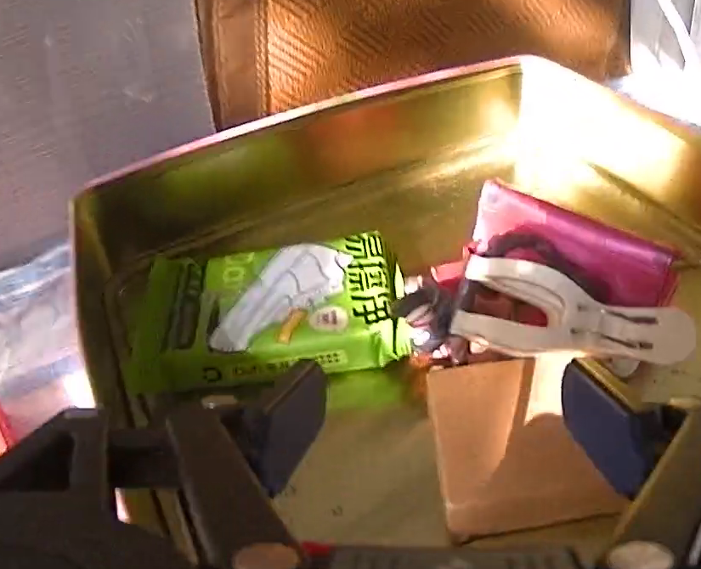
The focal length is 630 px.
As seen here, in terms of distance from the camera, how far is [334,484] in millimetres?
246

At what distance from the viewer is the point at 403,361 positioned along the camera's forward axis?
288 millimetres

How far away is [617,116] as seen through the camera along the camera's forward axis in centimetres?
34.3

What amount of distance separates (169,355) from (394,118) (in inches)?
7.86

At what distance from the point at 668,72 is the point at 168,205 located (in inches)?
17.62

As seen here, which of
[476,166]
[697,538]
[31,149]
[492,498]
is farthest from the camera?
[476,166]

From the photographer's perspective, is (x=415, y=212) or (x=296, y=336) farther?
(x=415, y=212)

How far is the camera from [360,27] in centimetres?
35.9

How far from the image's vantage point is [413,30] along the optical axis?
382 millimetres

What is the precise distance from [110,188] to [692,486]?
0.312 metres

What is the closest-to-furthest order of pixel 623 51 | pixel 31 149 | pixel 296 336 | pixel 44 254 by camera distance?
1. pixel 296 336
2. pixel 31 149
3. pixel 44 254
4. pixel 623 51

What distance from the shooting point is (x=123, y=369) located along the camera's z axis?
0.920 feet

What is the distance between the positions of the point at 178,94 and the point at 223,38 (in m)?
0.041

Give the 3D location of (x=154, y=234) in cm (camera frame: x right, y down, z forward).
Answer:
(-11.2, -2.6, 34.5)

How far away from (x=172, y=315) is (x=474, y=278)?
0.469ft

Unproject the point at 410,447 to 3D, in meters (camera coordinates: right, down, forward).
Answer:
(0.023, 0.067, 0.254)

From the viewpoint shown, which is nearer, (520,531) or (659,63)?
(520,531)

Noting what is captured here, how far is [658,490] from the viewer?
0.071 meters

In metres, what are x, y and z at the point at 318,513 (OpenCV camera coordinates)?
(-0.015, 0.090, 0.237)

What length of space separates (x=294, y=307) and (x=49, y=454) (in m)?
0.203

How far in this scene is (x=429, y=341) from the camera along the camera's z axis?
0.256 meters

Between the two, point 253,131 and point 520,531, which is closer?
point 520,531

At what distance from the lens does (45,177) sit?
1.080ft
